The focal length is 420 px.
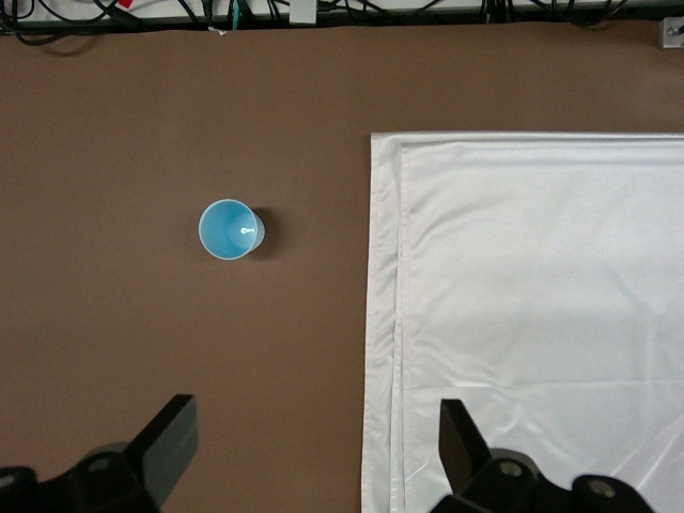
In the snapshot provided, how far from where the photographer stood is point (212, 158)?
1.986 feet

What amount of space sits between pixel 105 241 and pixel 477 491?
0.654 metres

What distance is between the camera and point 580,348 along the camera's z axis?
593mm

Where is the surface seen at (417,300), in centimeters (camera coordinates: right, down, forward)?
(10.4, 5.8, 59.9)

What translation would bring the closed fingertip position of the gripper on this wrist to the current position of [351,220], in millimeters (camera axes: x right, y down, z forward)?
(19, -120, 436)

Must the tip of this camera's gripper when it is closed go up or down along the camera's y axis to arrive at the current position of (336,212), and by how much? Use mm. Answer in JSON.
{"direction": "up", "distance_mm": 133}

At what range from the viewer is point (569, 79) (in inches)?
22.83

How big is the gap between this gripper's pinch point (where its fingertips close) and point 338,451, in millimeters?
499

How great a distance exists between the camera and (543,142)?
1.908ft

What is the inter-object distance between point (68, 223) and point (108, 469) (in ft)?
2.074

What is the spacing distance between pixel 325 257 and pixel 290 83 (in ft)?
0.838

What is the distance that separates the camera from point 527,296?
593 millimetres

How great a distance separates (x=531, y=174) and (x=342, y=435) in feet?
1.531

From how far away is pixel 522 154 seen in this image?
22.97 inches

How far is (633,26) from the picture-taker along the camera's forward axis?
0.575 metres

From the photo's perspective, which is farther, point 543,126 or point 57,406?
point 57,406

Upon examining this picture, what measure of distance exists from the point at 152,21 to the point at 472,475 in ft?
2.348

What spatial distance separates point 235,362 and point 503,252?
42.3 cm

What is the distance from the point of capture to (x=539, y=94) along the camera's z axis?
58.2cm

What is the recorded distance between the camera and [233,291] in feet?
2.004

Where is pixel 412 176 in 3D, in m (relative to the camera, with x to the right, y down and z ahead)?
(0.095, -0.120, 0.590)

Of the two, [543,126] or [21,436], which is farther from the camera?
[21,436]

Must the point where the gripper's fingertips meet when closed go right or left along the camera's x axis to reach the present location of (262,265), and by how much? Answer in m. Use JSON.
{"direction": "left", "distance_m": 0.111}

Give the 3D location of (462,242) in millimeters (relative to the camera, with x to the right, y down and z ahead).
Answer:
(167, -27, 593)
